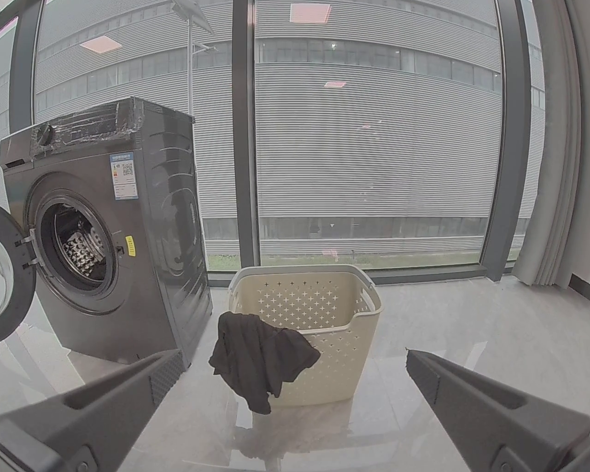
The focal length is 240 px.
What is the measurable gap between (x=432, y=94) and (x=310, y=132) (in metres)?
0.666

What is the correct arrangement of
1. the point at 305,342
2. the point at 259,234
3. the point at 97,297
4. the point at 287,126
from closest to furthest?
1. the point at 305,342
2. the point at 97,297
3. the point at 287,126
4. the point at 259,234

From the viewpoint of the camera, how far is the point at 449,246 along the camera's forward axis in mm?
1303

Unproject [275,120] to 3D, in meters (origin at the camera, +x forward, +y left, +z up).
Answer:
(1.016, 0.088, 0.525)

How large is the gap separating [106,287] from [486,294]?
1.732 meters

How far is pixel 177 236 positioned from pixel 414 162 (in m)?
1.126

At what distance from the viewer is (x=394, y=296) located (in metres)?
1.170

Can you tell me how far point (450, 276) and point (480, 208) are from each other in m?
0.454

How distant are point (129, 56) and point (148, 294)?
1.195m

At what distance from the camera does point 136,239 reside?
53.2 cm

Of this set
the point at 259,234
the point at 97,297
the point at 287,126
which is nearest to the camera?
the point at 97,297

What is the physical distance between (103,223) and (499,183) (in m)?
1.870

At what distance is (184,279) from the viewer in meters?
0.740

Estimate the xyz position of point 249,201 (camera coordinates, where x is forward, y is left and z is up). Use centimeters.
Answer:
(104.3, 20.2, 15.2)

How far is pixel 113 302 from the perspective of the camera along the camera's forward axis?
1.967ft

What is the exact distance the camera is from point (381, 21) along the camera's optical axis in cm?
85.1

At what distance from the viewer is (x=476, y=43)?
2.887ft

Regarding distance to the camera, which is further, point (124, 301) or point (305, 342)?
point (124, 301)

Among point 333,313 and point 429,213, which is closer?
point 333,313

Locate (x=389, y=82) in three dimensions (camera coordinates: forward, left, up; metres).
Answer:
(0.972, -0.452, 0.728)

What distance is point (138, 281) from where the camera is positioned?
0.573 meters

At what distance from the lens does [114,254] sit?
554 mm
